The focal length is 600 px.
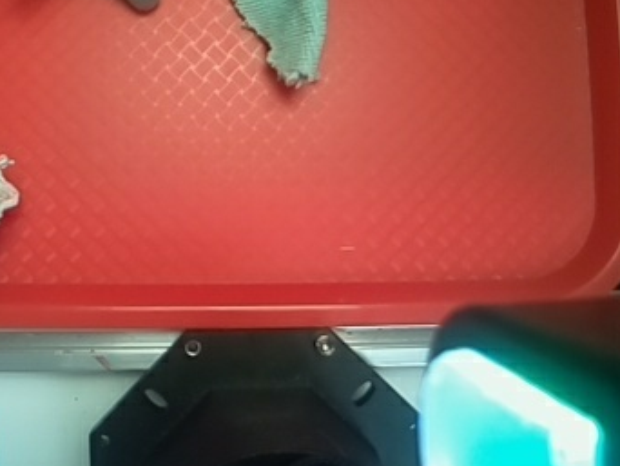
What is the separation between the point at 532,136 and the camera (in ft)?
1.010

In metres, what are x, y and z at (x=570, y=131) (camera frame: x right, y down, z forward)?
(0.129, -0.050, 0.311)

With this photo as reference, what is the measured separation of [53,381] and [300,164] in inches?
6.15

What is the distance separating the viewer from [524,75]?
30.7 centimetres

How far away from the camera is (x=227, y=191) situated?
0.927 feet

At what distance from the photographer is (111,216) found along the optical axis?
0.273 meters

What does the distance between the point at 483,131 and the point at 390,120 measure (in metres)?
0.046

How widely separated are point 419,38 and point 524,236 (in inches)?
4.30

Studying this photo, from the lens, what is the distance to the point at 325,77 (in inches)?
11.38

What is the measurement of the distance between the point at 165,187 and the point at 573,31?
219 mm

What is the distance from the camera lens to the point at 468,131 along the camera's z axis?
30.2 centimetres

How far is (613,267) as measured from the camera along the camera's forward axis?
0.302 metres

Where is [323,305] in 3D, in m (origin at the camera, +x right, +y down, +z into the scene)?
(0.006, 0.033, 0.279)

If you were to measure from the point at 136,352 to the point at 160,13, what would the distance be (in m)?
0.162

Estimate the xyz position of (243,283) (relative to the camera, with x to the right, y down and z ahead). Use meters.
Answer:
(-0.031, 0.024, 0.285)

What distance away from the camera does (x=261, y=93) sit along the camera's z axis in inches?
11.17

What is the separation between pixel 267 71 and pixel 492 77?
0.365 ft

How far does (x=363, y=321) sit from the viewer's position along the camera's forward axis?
284mm
